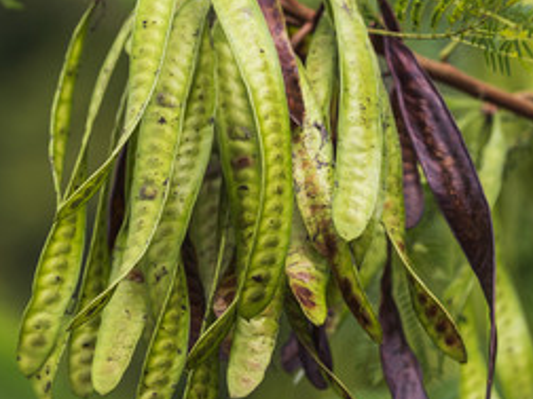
Prompt: How far is the seed pod at column 447, row 174 from me, looking through this camera?
Options: 0.432 m | 0.293 m | 0.638 m
Response: 0.638 m

Prompt: Guess how far the drooping pod at column 151, row 199 is from the lens.
Options: 1.271 m | 0.584 m
Response: 0.584 m

Prompt: Distance of the green seed pod at column 267, row 123 from the lens?
Options: 1.602 m | 0.966 m | 0.583 m | 0.351 m
Response: 0.583 m

Prompt: Find the distance between the cluster of seed pods at column 246, row 197 and the camera.
Options: 1.068 m | 0.596 m
Response: 0.596 m

Prompt: what's the real distance the spot at column 320, row 245 to the seed pod at column 447, row 174
Options: 0.064 m | 0.111 m | 0.037 m
Response: 0.064 m

